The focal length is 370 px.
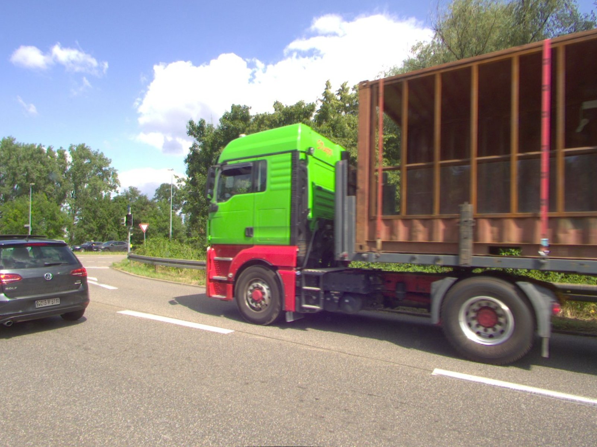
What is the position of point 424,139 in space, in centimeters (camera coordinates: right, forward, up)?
(256, 766, 165)

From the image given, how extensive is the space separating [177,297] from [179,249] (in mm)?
11449

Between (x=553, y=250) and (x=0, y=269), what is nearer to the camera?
(x=553, y=250)

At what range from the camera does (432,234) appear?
5173 mm

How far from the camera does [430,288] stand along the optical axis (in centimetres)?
589

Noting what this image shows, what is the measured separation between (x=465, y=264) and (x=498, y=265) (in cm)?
37

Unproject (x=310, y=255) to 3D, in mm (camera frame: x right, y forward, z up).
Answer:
(212, 6334, -531)

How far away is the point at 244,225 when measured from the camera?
6.78m

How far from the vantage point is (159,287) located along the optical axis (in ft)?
37.1

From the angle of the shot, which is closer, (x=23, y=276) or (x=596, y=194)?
(x=23, y=276)

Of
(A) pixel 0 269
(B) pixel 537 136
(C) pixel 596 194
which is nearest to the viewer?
(A) pixel 0 269

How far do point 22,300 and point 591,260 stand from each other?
7.30m

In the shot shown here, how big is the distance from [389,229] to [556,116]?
7.76ft

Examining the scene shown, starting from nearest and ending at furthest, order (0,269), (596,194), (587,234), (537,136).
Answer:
(587,234), (0,269), (596,194), (537,136)

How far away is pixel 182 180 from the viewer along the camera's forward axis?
147ft

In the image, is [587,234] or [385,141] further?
[385,141]

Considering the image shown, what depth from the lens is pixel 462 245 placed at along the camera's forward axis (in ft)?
16.3

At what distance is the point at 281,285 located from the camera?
6.25 metres

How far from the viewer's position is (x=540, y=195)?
661 cm

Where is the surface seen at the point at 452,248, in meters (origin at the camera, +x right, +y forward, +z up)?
(2.06, 5.04, -0.32)

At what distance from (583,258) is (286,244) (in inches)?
157

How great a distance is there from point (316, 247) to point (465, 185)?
317 centimetres

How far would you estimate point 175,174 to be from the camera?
4442 cm
